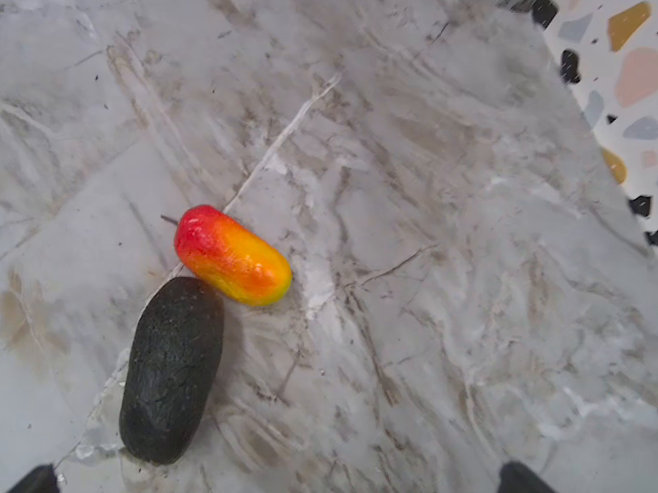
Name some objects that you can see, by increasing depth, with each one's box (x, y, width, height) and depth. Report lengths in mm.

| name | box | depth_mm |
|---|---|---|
| dark green avocado | [119, 277, 105, 187] | 232 |
| red yellow mango | [174, 205, 118, 101] | 280 |

